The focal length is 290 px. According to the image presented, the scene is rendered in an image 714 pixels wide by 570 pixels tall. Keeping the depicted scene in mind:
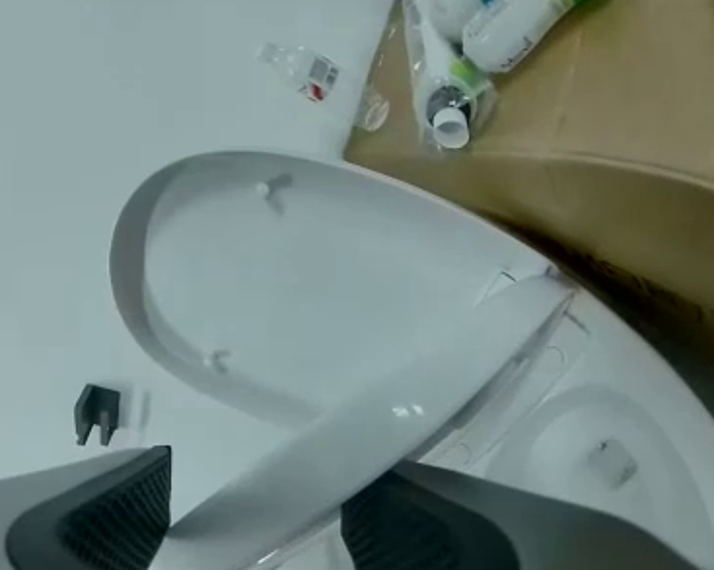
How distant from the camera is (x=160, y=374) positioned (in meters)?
0.59

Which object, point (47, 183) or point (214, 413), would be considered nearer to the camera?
point (47, 183)

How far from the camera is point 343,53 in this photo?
493mm

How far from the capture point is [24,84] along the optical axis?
259mm

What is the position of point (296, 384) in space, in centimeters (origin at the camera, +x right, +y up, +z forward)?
(-8.8, -15.3, 43.0)

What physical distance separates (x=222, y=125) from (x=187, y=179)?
25.3cm

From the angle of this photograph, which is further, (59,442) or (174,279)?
(59,442)

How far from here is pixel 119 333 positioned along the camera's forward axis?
51.4cm

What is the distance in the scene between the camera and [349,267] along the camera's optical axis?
1.209ft

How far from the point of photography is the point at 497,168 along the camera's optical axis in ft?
0.88

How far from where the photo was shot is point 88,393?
0.50m

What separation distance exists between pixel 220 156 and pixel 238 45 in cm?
34.0

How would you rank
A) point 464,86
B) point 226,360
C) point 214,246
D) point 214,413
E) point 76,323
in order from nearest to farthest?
point 464,86
point 214,246
point 226,360
point 76,323
point 214,413

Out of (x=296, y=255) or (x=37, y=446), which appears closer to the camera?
(x=296, y=255)

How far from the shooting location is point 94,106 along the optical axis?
1.135 feet

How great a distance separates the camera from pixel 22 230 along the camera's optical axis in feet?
1.13

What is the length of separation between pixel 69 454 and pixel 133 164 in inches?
37.38

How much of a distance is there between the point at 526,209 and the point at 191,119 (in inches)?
20.61

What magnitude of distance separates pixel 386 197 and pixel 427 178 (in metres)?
0.11

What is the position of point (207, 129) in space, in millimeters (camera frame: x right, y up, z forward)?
(-252, 291, 452)

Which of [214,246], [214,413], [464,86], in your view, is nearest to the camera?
[464,86]

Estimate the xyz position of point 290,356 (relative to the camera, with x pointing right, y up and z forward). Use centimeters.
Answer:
(-9.2, -10.4, 40.9)
